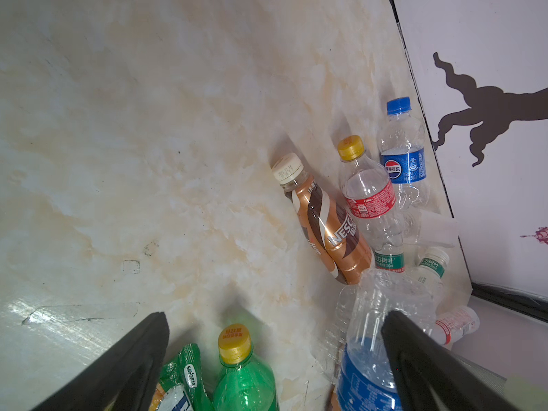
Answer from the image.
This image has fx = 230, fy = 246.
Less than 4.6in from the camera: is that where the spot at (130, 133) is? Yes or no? no
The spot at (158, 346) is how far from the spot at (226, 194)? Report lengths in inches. Around 6.0in, point to point.
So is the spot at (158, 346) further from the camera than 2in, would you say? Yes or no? yes
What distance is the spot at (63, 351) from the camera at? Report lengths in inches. The depth is 6.9in.
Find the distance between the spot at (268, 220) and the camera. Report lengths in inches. I'd say 10.4in.
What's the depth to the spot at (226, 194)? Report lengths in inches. 9.1in from the camera.
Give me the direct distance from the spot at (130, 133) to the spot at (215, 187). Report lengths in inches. Close to 3.2in.
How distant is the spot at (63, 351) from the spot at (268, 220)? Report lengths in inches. It's about 7.7in.
